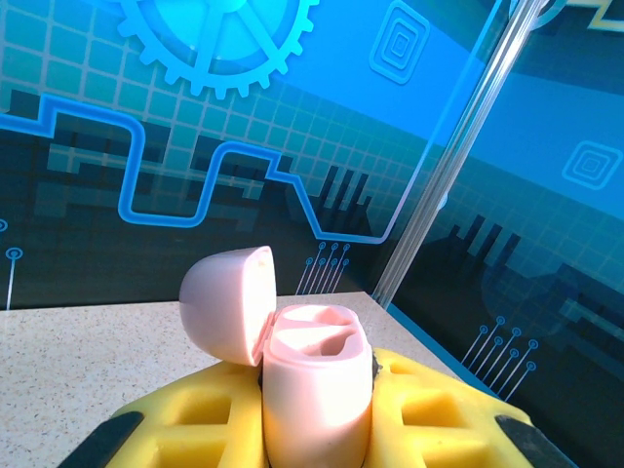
How far is the lid @ (229,302) from me, looking through this camera (centimetres)? -> 6.7 centimetres
How far from the camera would you say the spot at (550,370) is (centimetres)? -> 71.3 centimetres
So how far away from us is the pink charging case @ (317,409) in this picture (centimetres)? -> 6.1 centimetres
quick q: the spot at (370,16) under 40 centimetres from the cam? True or false? -> false
Range to the spot at (503,224) (centimetres)? -> 79.8 centimetres
Tell me how far it is between the lid @ (229,302) and the pink charging case @ (317,409). (Unit: centimetres) -> 2.3 centimetres
From the camera's point of view, is the spot at (477,301) more than 30 centimetres away? True or false? -> true
